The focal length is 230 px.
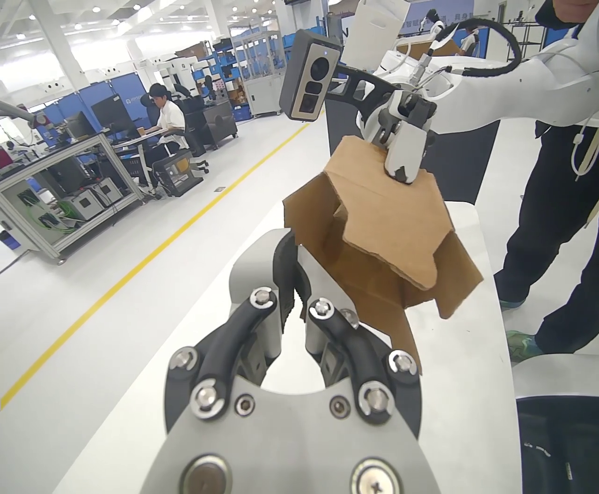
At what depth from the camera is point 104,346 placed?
4.312 ft

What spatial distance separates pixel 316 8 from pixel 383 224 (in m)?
8.06

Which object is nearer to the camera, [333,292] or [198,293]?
[333,292]

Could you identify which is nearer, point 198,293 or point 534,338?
point 534,338

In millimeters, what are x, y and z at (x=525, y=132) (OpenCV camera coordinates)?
(2623, -1325, 2274)

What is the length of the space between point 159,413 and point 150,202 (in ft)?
10.19

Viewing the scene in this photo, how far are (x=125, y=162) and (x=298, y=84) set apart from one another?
3.49 meters

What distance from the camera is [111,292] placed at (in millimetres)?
1678

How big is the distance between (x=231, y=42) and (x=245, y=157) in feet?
13.98

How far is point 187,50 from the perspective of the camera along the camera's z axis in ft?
18.18

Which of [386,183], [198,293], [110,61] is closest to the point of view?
[386,183]

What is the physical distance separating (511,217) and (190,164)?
339.3 centimetres

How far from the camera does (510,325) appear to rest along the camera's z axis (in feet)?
3.07

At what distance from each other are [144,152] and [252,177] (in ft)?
4.60

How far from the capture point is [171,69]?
3544 millimetres

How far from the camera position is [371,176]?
0.473 ft

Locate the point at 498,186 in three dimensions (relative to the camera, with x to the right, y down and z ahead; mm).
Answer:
(1644, -503, 1690)

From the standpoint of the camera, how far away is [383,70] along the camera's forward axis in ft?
0.92

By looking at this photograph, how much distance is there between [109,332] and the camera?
4.556 ft

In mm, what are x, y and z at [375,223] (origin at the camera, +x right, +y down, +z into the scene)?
(44, -14, 119)

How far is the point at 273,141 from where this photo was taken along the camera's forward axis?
12.283 ft

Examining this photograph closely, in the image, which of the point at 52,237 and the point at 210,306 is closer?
the point at 210,306

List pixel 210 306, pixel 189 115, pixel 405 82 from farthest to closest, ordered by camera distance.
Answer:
pixel 189 115, pixel 210 306, pixel 405 82
